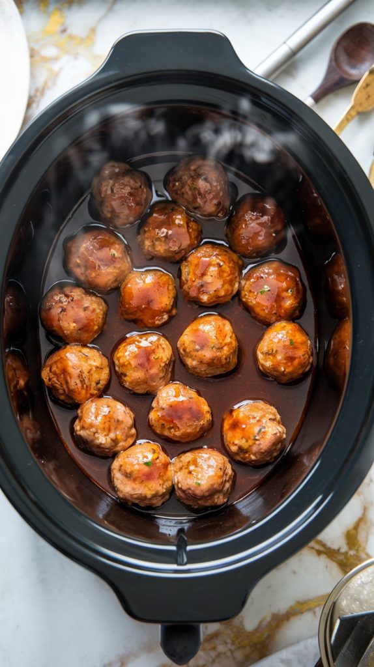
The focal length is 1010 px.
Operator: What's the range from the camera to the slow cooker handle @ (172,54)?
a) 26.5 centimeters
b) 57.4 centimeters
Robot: b
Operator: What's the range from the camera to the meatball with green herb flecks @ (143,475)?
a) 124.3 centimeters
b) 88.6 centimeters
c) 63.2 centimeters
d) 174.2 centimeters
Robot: c
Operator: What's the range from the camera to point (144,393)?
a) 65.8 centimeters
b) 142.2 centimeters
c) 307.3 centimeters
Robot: a
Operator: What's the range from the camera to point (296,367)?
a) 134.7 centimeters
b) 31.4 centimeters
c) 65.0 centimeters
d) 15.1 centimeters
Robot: c
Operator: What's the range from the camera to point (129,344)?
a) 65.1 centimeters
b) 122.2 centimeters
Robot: a
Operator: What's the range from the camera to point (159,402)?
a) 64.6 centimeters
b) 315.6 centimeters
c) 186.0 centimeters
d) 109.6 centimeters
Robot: a
